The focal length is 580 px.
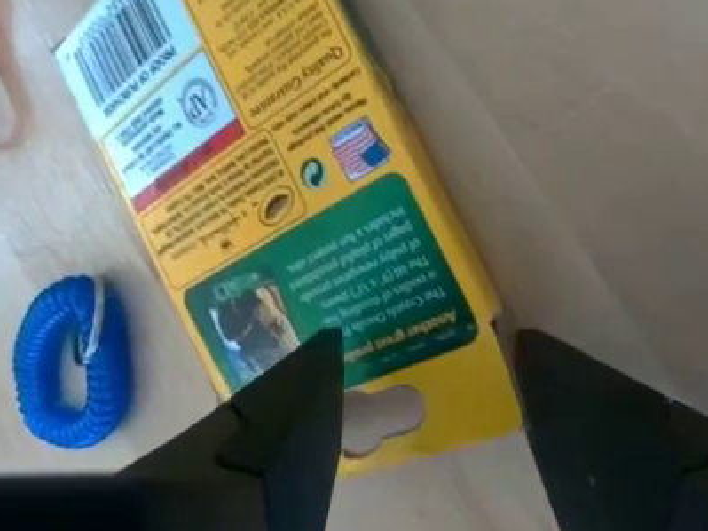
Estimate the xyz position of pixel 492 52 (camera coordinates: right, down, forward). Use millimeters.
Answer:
(23, -35, 94)

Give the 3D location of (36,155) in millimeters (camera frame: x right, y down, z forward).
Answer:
(-85, -29, 158)

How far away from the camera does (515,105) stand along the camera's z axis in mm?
95

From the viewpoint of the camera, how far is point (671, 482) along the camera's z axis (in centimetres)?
6.0

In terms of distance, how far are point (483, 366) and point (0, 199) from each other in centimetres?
14.7

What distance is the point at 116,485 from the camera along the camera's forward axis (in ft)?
0.117

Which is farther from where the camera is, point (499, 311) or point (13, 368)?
point (13, 368)

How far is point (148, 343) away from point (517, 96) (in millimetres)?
111

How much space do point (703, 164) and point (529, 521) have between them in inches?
2.88

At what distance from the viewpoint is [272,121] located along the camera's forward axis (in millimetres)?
106

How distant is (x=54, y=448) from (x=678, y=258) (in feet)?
0.608

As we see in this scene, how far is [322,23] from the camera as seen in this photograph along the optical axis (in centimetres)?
9.8

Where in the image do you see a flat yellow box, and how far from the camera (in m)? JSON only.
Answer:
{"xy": [290, 206], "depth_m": 0.108}

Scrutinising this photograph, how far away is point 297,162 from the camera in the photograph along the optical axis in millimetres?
105

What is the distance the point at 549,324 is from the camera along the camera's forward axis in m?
0.100

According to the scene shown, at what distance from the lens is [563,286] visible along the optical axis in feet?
0.320

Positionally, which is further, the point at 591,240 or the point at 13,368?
the point at 13,368

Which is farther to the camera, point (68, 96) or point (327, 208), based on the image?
point (68, 96)
